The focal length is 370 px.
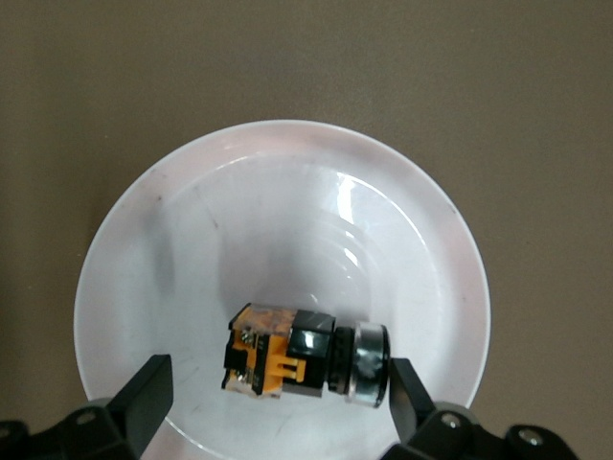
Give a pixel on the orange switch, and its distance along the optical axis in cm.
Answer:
(306, 359), 14.2 cm

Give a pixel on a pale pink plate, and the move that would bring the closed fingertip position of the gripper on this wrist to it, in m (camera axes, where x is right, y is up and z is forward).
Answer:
(287, 211), offset (0.001, 0.069, 0.011)

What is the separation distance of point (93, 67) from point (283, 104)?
0.088 m

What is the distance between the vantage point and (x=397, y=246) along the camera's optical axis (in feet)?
0.582

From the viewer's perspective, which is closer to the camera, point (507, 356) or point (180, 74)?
point (180, 74)

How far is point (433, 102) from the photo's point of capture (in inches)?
7.02

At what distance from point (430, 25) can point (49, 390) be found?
255 mm

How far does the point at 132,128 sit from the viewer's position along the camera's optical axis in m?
0.171

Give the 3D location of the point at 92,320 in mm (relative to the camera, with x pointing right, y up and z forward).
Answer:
(-96, -39, 162)

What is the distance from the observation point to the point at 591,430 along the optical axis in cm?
19.9

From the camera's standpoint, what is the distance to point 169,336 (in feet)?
0.579

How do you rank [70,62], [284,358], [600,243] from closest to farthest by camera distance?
[284,358] < [70,62] < [600,243]

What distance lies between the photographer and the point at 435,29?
0.175 meters

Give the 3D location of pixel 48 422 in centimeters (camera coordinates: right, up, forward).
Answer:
(-12.8, -9.4, 18.1)

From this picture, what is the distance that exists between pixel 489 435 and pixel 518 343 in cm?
10.5

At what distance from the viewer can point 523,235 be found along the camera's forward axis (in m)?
0.187

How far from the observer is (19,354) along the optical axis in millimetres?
177

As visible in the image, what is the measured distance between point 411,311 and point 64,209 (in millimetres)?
172
